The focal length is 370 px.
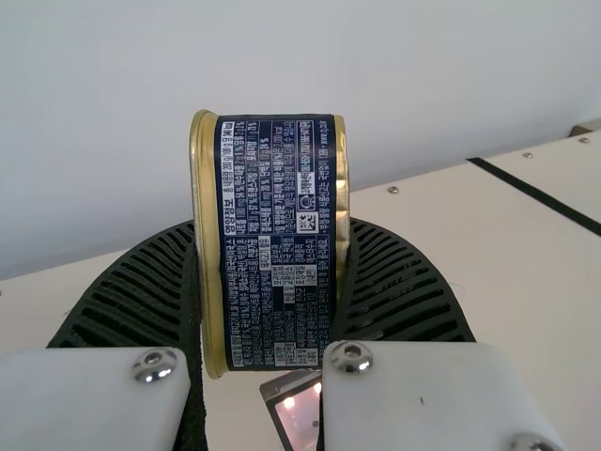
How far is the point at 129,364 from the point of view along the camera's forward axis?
6.6 centimetres

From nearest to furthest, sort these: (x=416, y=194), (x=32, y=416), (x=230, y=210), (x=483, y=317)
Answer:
(x=32, y=416) < (x=230, y=210) < (x=483, y=317) < (x=416, y=194)

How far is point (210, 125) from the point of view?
0.11m

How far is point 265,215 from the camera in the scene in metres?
0.11

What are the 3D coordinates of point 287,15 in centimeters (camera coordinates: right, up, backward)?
(-1.4, 21.9, -39.1)

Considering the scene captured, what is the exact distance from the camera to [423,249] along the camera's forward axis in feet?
1.27

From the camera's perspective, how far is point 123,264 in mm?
103

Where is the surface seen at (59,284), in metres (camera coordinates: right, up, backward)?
(-0.221, -0.059, -0.332)

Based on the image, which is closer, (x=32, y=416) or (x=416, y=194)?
(x=32, y=416)

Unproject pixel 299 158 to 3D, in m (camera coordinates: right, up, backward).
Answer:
(0.000, 0.018, -0.108)

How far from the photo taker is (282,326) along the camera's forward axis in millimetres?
115

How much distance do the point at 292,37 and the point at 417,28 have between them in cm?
16.7

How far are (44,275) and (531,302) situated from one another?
1.493 feet

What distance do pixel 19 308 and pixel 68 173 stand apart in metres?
0.14

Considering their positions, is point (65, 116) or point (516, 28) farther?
point (516, 28)

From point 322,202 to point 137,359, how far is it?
0.06 metres

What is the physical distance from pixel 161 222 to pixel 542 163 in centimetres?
55.0

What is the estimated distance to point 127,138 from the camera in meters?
0.39

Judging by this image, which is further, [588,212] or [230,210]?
[588,212]

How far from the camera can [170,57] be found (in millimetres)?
369

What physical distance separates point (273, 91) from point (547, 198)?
1.224ft

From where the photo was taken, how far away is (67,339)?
78 millimetres

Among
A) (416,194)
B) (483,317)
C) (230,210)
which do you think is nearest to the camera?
(230,210)
